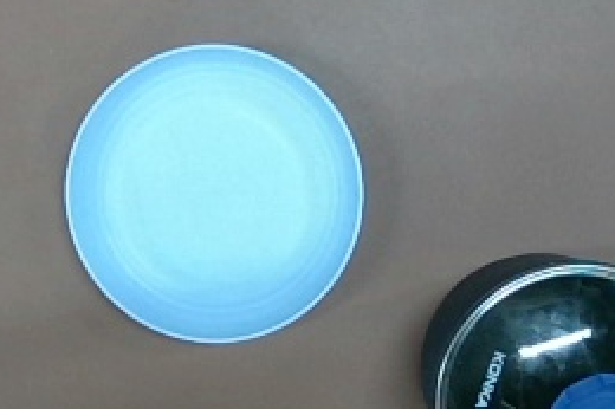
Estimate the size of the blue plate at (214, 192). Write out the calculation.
Actual span ≈ 20.2 cm
Opposite edges: (65, 195), (365, 195)
Apparent span = 365 - 65 = 300 px
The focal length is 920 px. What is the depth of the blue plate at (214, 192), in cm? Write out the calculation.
Distance = focal length * actual span / apparent span = 920 * 20.2 / 300 = 61.9 cm
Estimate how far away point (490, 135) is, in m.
0.63
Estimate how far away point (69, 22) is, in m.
0.63
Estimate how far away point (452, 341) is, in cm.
55.4
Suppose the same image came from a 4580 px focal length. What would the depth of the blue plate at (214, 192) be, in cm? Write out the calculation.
Distance = focal length * actual span / apparent span = 4580 * 20.2 / 300 = 308.4 cm
